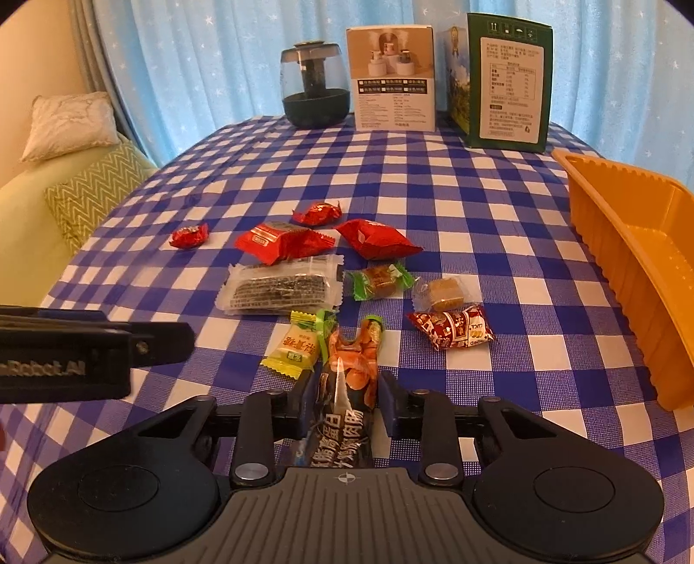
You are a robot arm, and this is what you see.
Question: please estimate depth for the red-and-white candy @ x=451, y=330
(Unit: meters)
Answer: 0.179 m.

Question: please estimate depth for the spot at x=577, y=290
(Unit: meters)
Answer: 0.206 m.

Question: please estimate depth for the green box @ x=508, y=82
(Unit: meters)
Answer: 0.321 m.

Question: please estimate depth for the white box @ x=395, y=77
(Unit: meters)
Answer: 0.415 m.

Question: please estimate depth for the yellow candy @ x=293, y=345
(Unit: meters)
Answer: 0.189 m.

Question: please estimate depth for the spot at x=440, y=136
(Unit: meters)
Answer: 0.440 m.

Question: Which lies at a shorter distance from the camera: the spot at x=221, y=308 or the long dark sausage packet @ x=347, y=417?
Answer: The long dark sausage packet @ x=347, y=417.

